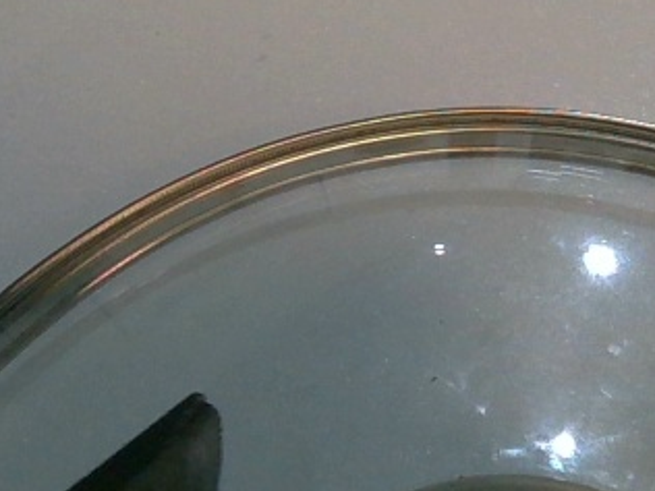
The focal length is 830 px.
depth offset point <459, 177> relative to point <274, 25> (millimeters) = -39
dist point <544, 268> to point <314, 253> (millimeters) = 48
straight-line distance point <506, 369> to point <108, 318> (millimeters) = 80
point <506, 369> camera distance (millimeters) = 154
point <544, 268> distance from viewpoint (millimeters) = 164
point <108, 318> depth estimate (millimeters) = 173
